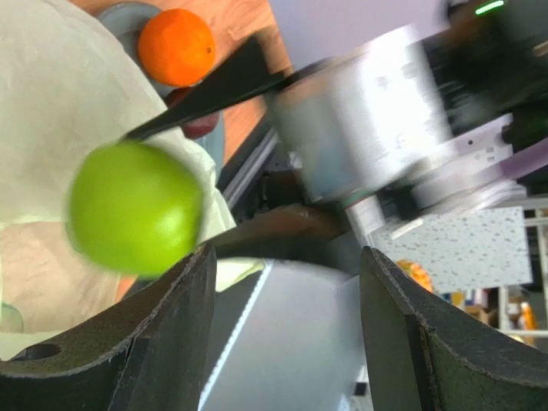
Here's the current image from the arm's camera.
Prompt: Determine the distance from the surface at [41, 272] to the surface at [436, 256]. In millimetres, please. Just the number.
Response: 2573

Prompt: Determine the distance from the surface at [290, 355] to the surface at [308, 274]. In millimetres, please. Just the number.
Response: 139

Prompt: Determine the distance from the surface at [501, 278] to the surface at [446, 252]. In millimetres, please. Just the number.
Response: 322

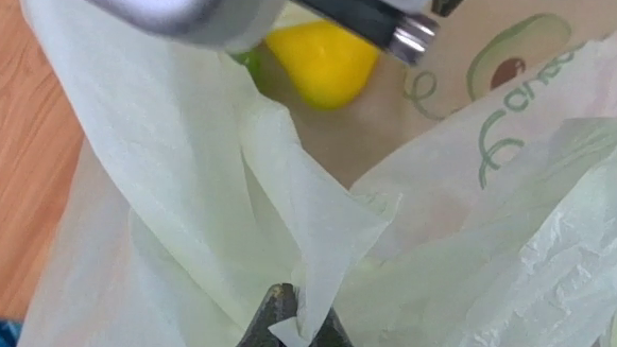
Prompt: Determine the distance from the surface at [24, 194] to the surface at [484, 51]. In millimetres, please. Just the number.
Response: 293

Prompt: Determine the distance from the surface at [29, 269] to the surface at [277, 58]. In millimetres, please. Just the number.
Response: 201

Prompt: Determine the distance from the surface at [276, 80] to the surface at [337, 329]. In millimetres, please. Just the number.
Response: 302

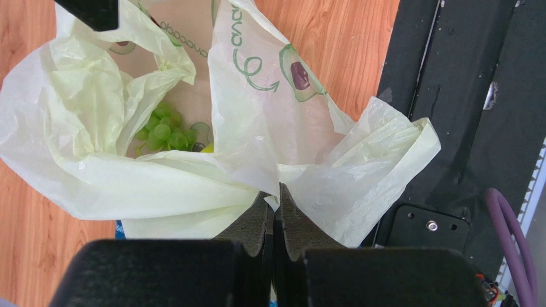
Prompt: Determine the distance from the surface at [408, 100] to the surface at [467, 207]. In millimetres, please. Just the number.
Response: 123

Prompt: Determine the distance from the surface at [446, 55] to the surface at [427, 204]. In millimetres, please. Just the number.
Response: 152

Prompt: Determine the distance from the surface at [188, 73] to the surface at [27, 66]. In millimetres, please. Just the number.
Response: 132

